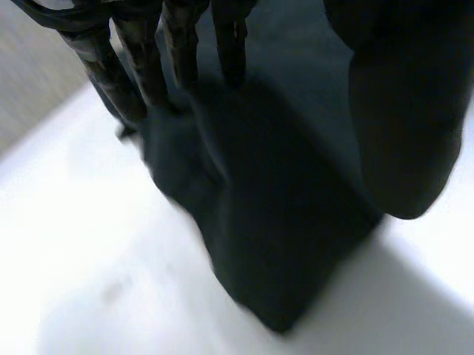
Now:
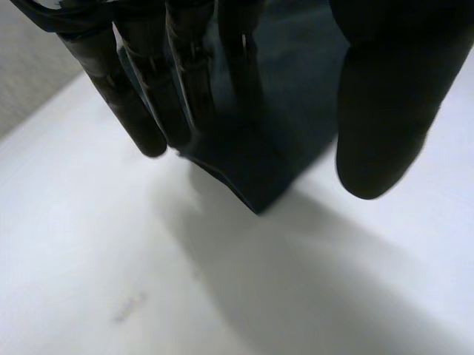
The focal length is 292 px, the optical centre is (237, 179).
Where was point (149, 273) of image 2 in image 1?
[138, 261]
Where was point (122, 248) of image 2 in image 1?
[120, 238]
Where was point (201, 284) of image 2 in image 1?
[176, 276]
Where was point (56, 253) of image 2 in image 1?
[69, 235]
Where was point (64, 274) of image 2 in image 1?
[73, 254]
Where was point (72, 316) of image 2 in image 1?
[75, 291]
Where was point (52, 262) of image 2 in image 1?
[65, 243]
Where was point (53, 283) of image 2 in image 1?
[64, 261]
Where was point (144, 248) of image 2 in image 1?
[137, 240]
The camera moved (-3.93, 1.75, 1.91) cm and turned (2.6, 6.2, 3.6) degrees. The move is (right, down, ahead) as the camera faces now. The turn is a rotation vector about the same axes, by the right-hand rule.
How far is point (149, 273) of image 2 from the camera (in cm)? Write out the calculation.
In image 1: (138, 261)
Lens distortion: small
Corrected for the turn = (138, 261) rotated by (-2.6, -6.2, -3.6) degrees = (106, 287)
Parallax in x = 106 - 149 = -43 px
Pixels from centre = 106 - 237 = -131 px
Depth = (focal length * move right - pixels from centre * move ahead) / parallax = (292 * (-3.93) - (-131) * 1.91) / (-43) = (-1147.56 - (-250.21)) / (-43) = -897.35 / (-43) = 20.9 cm
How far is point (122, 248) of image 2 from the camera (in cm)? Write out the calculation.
In image 1: (120, 238)
Lens distortion: small
Corrected for the turn = (120, 238) rotated by (-2.6, -6.2, -3.6) degrees = (85, 264)
Parallax in x = 85 - 122 = -37 px
Pixels from centre = 85 - 237 = -152 px
Depth = (focal length * move right - pixels from centre * move ahead) / parallax = (292 * (-3.93) - (-152) * 1.91) / (-37) = (-1147.56 - (-290.32)) / (-37) = -857.24 / (-37) = 23.2 cm
